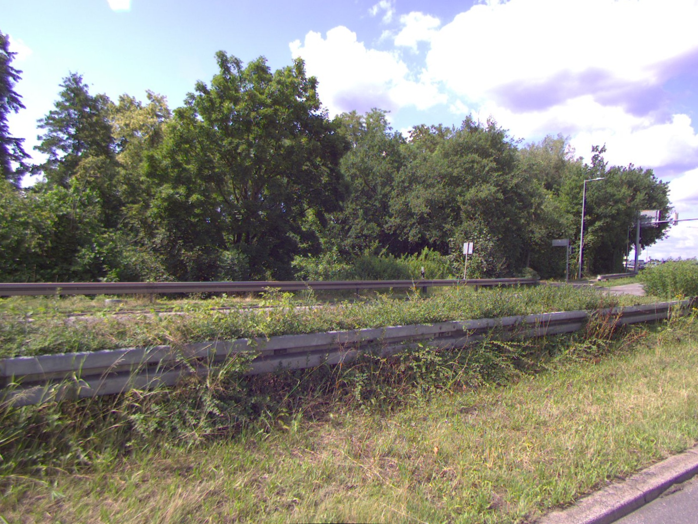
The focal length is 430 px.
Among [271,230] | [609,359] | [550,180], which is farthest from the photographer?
[550,180]

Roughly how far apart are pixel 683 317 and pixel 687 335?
41 cm

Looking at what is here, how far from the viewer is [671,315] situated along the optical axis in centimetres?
800

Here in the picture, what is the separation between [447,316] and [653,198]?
5451 centimetres

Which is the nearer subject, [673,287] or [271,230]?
[673,287]

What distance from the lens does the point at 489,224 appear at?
26.7 metres

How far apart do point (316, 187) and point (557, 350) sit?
1380cm

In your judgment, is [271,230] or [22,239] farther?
[271,230]

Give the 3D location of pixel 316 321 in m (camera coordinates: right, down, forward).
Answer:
(-0.30, 0.53, 3.95)

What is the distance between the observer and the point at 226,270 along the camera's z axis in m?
15.6

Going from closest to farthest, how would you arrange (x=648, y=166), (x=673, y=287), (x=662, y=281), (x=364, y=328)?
(x=364, y=328) → (x=673, y=287) → (x=662, y=281) → (x=648, y=166)

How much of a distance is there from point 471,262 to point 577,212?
23186mm

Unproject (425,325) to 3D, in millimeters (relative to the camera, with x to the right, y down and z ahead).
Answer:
(771, 611, 4342)

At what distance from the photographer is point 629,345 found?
6.71 m

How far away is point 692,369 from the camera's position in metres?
5.75

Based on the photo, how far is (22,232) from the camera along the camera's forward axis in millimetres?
13860

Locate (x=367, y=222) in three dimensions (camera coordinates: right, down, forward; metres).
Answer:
(1.29, -2.62, 30.01)

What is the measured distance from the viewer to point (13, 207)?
46.3 ft

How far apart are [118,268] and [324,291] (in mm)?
7933

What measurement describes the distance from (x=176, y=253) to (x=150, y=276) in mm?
1257

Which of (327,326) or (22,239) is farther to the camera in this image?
(22,239)

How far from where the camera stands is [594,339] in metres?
6.07

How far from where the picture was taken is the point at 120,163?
3332 centimetres
